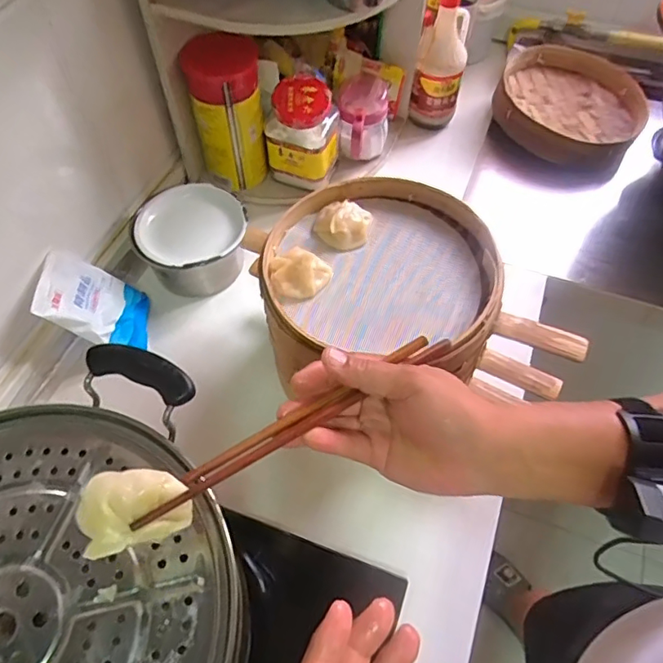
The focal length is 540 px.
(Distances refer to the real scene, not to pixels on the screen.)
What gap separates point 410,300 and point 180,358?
0.348 metres

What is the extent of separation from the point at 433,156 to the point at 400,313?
1.699 feet

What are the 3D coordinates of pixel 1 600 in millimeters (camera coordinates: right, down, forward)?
(-212, 173, 344)

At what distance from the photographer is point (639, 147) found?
3.269 feet

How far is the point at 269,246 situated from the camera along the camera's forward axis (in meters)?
0.586

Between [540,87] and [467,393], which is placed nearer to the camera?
[467,393]

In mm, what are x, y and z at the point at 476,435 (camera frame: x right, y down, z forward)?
(94, 68, 349)

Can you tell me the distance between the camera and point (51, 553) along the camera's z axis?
36.0 cm

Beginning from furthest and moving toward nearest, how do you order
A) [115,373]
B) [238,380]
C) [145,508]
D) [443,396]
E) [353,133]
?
[353,133]
[238,380]
[115,373]
[443,396]
[145,508]

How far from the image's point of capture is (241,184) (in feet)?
2.753

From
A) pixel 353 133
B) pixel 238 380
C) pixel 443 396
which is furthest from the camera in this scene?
pixel 353 133

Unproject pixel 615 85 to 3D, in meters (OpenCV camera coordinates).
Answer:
(0.537, -0.466, 1.016)

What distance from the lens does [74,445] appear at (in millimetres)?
399

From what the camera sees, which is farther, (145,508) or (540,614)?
(540,614)

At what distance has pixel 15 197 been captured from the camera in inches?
26.12

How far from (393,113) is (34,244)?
60.5 centimetres

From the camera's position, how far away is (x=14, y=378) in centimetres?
66.7

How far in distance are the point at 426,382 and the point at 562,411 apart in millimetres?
100

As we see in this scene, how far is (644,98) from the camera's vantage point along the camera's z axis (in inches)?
39.46

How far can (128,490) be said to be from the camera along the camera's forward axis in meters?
0.310

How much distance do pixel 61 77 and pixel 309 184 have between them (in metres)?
0.362

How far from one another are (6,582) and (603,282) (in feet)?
2.621

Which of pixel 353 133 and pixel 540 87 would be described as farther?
pixel 540 87
